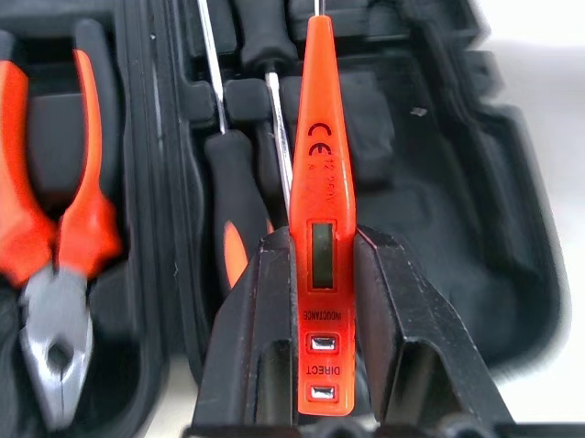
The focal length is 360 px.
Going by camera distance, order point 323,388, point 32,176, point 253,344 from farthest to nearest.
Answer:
point 32,176, point 323,388, point 253,344

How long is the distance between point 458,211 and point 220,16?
0.131 metres

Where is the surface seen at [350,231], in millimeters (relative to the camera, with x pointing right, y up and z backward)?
(14, -3, -89)

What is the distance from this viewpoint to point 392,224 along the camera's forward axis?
0.148m

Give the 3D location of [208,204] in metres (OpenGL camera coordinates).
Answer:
(-0.030, 0.005, -0.128)

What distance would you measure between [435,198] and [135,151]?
119mm

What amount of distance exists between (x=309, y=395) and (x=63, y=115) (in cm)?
13.0

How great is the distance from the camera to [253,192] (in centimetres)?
13.4

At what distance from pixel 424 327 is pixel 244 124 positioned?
10.5 centimetres

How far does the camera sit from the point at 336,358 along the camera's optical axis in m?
0.094

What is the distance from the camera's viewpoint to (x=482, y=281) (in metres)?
0.144

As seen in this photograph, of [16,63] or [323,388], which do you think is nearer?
[323,388]

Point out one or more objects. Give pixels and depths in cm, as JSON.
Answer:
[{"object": "slim orange tester screwdriver", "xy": [322, 209], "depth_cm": 8.8}]

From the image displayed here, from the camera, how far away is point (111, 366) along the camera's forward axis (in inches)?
4.38

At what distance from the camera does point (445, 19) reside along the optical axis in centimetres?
15.9

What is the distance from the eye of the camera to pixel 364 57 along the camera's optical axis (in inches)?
6.49

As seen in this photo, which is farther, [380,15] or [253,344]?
[380,15]

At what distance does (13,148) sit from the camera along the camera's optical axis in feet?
0.412
